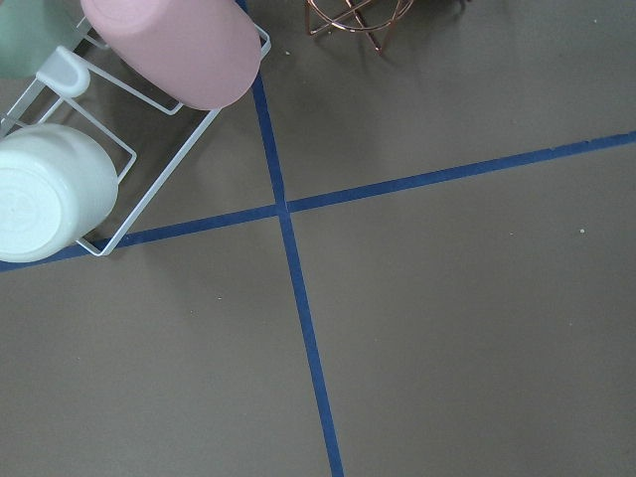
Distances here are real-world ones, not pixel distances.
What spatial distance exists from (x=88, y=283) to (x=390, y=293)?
9.92 inches

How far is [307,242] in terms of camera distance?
38.9 cm

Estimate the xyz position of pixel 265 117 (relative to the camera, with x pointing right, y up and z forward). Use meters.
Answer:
(-0.044, 0.103, 0.387)

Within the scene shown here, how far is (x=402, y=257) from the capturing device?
390 millimetres

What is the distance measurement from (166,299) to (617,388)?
392 mm

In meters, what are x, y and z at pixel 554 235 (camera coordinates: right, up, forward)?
(0.200, 0.005, 0.393)

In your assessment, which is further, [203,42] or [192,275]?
[192,275]

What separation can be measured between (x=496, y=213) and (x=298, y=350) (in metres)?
0.20

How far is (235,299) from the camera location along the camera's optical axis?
0.39 meters

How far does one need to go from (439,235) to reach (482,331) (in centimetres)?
9.0

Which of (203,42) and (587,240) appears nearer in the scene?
(203,42)

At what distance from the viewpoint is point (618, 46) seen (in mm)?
392

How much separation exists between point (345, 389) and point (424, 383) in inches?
2.66

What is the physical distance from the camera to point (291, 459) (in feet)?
1.28

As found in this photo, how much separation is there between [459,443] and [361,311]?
0.461 ft

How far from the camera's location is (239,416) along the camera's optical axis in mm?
389

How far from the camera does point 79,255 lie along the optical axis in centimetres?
38.5

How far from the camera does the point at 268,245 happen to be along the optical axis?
388mm

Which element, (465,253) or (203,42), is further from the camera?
(465,253)

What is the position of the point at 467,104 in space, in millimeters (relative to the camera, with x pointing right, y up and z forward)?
(126, 115, 390)

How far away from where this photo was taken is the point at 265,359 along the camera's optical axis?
38.9 cm
